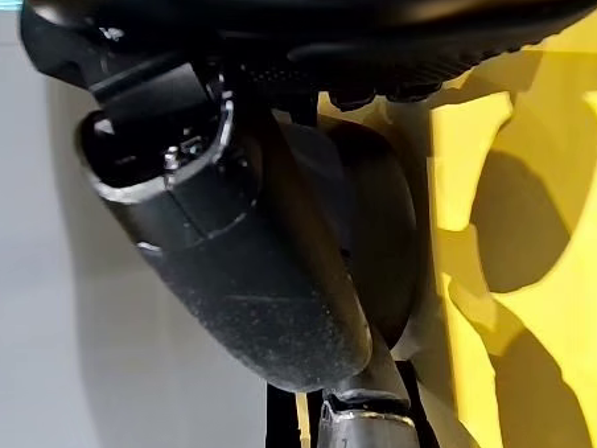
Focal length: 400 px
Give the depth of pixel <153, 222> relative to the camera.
About 6.5 centimetres from the camera.
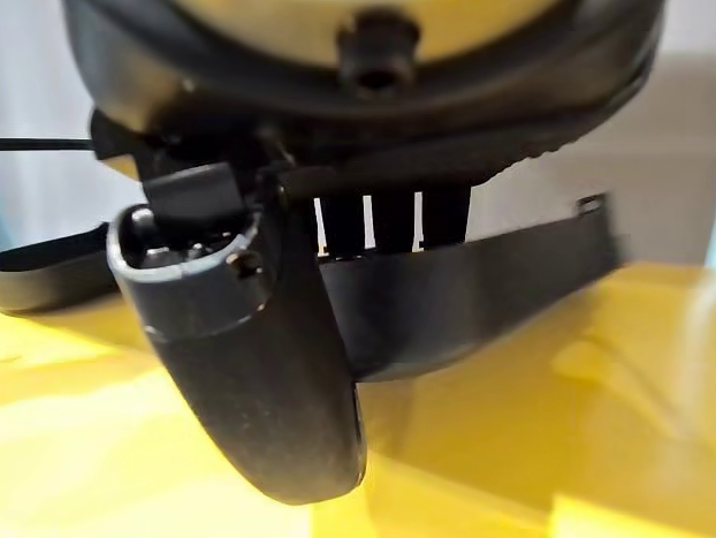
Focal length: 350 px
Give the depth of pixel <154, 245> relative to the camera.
About 6.0 centimetres from the camera.
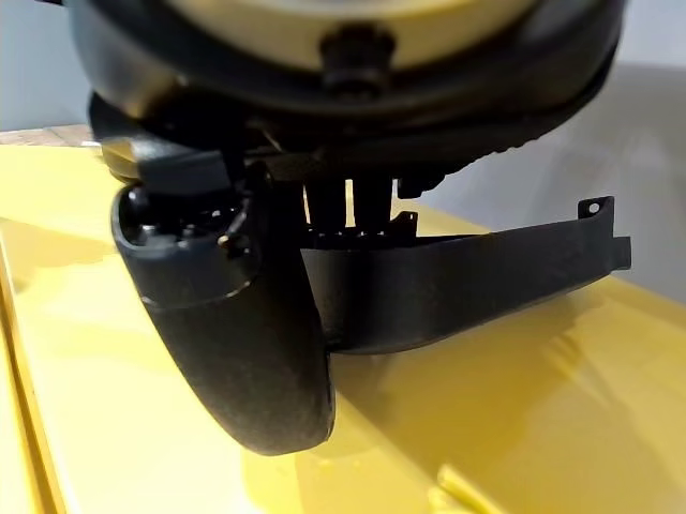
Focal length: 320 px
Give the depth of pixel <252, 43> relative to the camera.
About 4.6 centimetres from the camera.
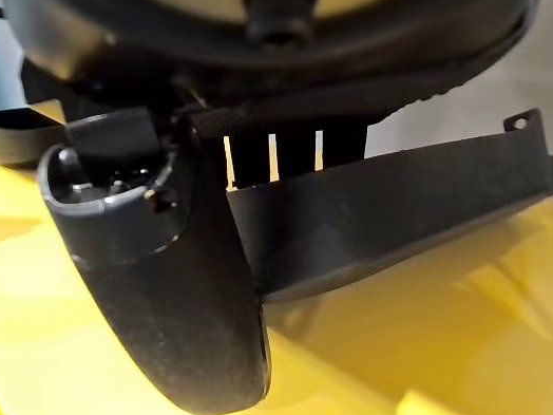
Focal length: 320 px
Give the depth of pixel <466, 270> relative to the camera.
About 19.6 centimetres from the camera.
